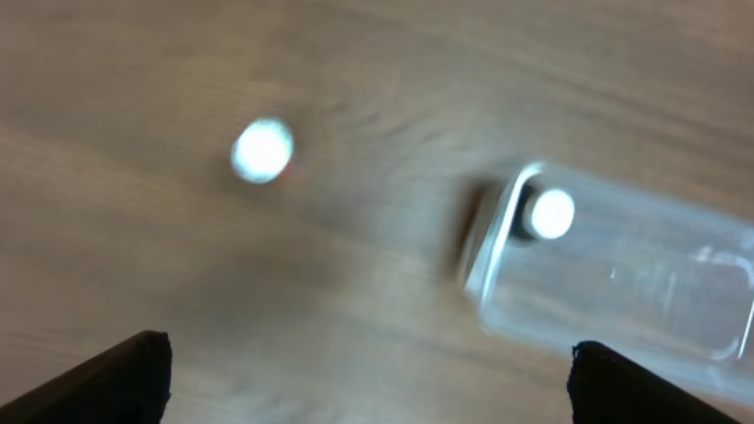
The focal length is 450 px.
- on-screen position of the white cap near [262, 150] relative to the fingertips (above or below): above
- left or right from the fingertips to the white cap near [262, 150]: left
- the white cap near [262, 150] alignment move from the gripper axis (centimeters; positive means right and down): [-6.8, 2.6]
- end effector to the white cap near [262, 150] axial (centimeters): 19.7
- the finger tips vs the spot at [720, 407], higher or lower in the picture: higher
